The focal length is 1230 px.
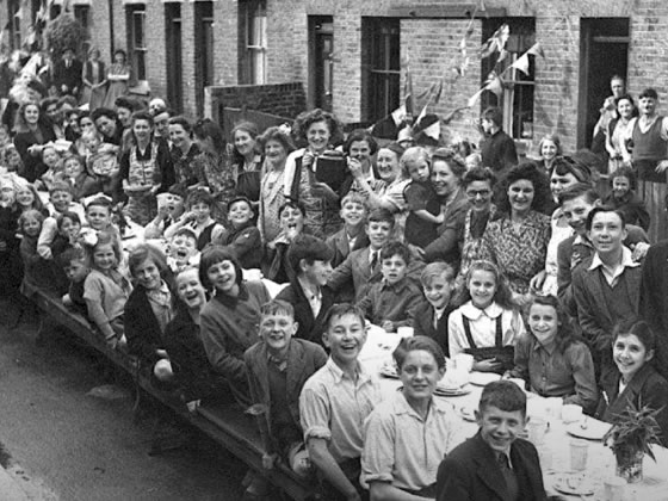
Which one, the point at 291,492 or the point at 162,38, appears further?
the point at 162,38

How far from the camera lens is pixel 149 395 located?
30.7 ft

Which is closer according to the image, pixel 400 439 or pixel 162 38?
pixel 400 439

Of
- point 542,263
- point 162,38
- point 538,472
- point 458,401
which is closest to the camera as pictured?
point 538,472

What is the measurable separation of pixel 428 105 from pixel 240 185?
5565 mm

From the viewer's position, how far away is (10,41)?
116ft

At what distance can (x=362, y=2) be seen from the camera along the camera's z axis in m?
18.1

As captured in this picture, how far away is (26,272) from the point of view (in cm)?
1208

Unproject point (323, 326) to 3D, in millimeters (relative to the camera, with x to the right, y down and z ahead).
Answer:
(-63, 473, 7676)

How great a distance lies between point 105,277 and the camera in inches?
392

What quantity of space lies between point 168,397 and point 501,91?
798cm

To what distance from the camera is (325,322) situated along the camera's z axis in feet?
24.9

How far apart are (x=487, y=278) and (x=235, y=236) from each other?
3.50m

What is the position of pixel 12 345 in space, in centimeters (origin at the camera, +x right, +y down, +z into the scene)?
(-319, 94, 1219)

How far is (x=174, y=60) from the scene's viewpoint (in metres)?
25.2

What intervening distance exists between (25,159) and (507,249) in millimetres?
9107

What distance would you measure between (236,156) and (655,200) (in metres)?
4.02

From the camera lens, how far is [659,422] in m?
6.32

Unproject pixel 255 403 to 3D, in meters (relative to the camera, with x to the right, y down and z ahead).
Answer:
(-0.44, 0.87, 6.96)

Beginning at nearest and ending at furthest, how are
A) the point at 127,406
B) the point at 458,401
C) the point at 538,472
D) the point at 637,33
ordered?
1. the point at 538,472
2. the point at 458,401
3. the point at 127,406
4. the point at 637,33

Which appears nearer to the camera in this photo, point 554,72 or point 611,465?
point 611,465

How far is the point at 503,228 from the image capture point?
8217 mm

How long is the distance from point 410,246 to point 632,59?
5.46m
